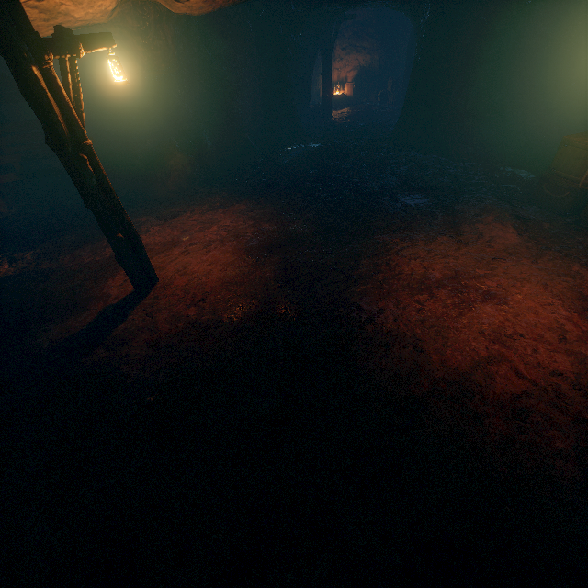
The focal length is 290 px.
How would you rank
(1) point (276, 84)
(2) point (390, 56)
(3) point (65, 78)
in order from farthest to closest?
(2) point (390, 56) → (1) point (276, 84) → (3) point (65, 78)

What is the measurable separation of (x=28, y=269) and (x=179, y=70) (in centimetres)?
756

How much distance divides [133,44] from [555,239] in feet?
39.4

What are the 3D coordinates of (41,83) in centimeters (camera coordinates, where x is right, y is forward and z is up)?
(-343, 400, 287)

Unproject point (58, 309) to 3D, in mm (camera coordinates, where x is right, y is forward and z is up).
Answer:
(-5041, 6289, -324)

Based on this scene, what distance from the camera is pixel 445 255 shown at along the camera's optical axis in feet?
21.6

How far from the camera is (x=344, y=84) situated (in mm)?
19750

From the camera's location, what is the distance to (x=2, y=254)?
315 inches

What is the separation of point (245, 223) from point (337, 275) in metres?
3.49

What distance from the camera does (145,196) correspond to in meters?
10.2

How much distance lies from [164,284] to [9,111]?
30.3 feet

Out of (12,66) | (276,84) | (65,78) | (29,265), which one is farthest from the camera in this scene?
(276,84)

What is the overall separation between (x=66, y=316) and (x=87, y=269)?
65.4 inches

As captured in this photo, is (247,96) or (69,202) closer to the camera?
(69,202)

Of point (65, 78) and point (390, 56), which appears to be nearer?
point (65, 78)

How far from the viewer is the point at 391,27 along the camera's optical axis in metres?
16.9

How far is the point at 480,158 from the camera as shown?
1076 cm

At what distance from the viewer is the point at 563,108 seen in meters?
9.22

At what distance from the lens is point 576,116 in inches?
351

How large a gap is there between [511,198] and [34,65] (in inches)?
424

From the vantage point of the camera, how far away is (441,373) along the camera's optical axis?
4.55 metres

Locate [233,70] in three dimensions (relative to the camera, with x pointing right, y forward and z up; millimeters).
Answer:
(-2213, 10812, 8228)

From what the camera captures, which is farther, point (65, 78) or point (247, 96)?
point (247, 96)
